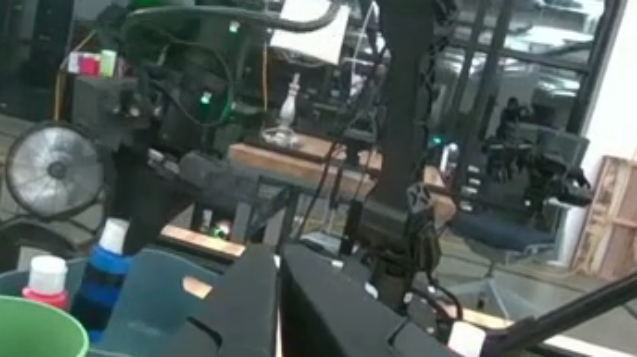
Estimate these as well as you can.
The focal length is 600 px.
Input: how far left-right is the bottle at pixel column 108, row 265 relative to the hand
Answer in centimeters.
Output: left: 11.1
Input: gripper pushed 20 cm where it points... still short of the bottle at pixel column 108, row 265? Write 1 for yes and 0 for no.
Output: 1
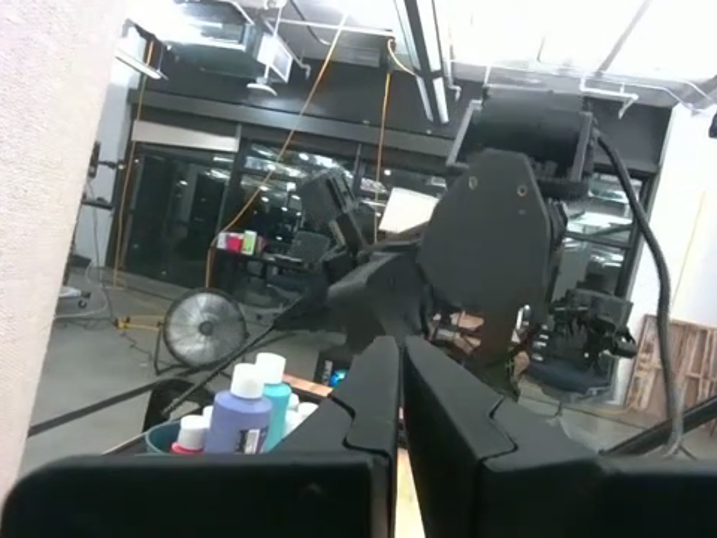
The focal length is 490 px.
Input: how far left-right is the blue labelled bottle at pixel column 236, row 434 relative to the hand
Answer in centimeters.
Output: left: 11.6
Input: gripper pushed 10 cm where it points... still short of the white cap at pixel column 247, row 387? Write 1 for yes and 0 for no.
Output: 1
